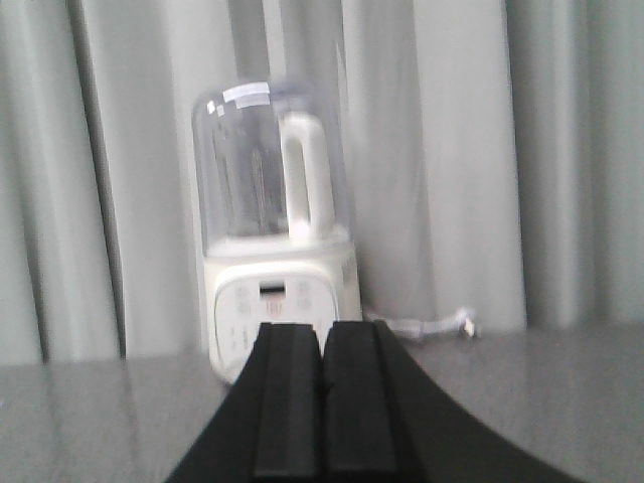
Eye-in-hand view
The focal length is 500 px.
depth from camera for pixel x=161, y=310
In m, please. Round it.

0.79 metres

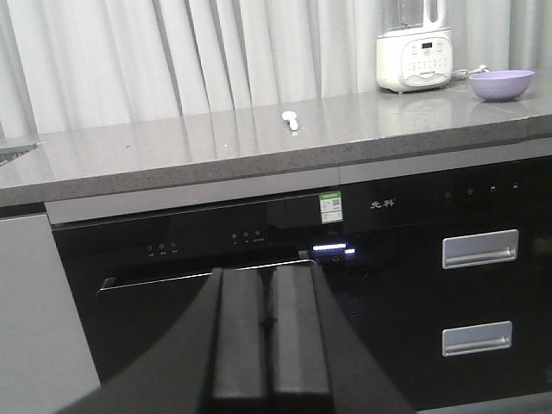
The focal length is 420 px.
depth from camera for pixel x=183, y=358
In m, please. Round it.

0.08 metres

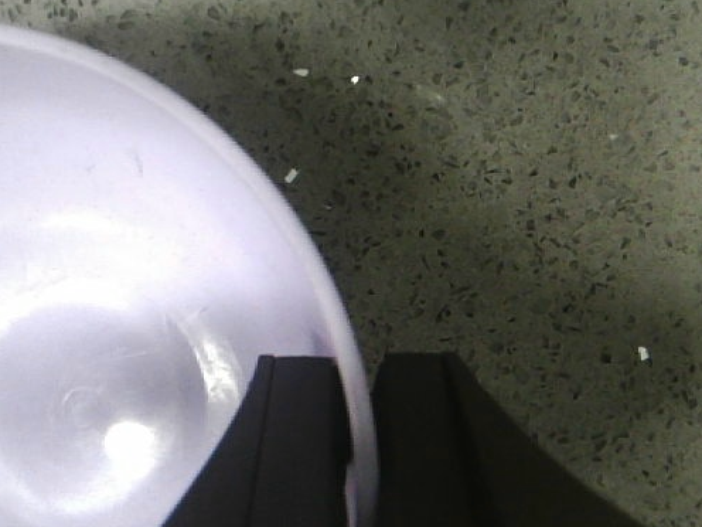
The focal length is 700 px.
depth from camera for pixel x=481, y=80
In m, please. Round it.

0.17 metres

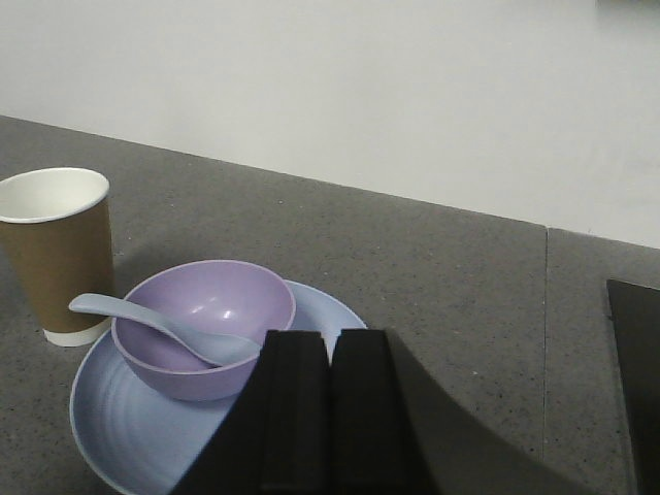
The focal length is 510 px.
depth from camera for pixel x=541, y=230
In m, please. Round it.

0.64 metres

